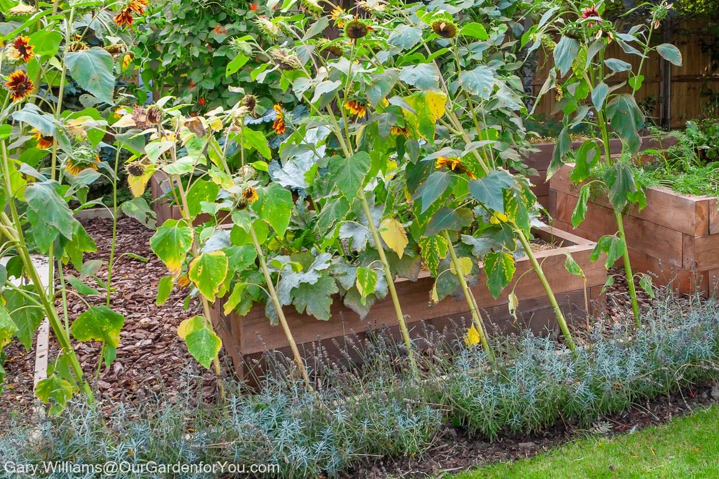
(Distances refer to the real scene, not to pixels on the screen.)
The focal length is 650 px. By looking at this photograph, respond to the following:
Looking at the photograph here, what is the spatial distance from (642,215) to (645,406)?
1.73m

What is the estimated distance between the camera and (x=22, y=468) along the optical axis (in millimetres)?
2068

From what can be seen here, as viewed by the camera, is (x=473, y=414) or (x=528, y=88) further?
(x=528, y=88)

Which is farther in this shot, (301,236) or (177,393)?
(301,236)

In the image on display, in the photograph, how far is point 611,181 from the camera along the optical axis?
9.34 feet

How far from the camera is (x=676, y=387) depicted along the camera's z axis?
2827mm

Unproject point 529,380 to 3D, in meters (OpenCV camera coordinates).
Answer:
(0.67, 0.56, 2.57)

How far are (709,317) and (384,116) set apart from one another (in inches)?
67.9

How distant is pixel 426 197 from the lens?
95.3 inches

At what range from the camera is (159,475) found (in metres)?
2.15

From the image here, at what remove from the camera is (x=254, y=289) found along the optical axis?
9.06ft

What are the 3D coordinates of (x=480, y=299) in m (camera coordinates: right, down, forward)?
(0.60, 0.30, 3.27)

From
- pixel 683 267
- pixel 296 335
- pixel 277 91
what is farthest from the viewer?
pixel 277 91

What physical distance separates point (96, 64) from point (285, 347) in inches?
56.8

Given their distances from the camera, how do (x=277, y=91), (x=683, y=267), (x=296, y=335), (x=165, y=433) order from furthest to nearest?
(x=277, y=91) > (x=683, y=267) > (x=296, y=335) > (x=165, y=433)

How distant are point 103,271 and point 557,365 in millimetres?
3553

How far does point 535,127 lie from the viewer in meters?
5.37

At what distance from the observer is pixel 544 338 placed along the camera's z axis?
312 centimetres

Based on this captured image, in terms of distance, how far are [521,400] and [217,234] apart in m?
1.38

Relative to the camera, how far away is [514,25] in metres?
4.79

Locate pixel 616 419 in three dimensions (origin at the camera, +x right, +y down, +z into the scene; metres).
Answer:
(1.05, 0.73, 2.67)

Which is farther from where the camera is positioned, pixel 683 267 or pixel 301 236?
pixel 683 267

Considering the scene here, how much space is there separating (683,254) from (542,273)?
4.89ft
